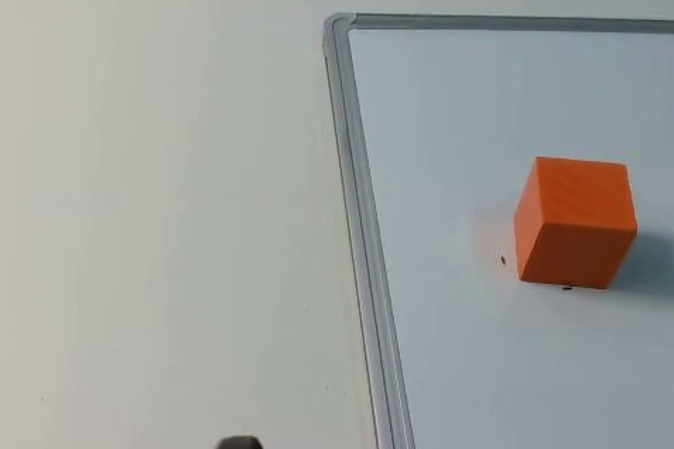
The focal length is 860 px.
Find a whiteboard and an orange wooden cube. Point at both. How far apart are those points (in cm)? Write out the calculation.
Whiteboard: pixel (553, 397), depth ≈ 43.7 cm
Orange wooden cube: pixel (575, 222), depth ≈ 43.9 cm
Offset across the image ≈ 8.9 cm
Depth offset = 43.9 - 43.7 = 0.2 cm
Distance = √(offset across the image² + depth offset²) = √(8.9² + 0.2²) = 8.9 cm
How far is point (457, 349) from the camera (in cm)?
45.1
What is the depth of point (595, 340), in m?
0.460
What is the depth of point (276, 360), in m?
0.444
